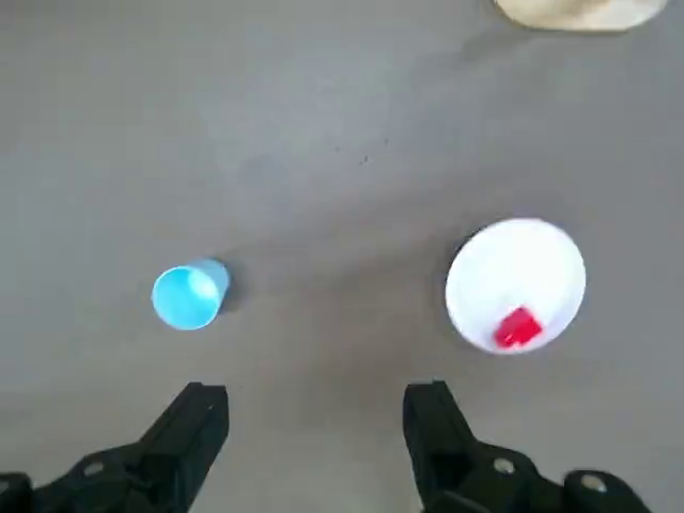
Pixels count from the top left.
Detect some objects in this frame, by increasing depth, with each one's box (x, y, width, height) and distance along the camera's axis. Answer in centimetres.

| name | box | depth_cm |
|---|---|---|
| blue cup | [152, 259, 79, 71] | 51.8 |
| red block | [494, 307, 49, 41] | 54.2 |
| white bowl | [446, 218, 140, 136] | 54.5 |

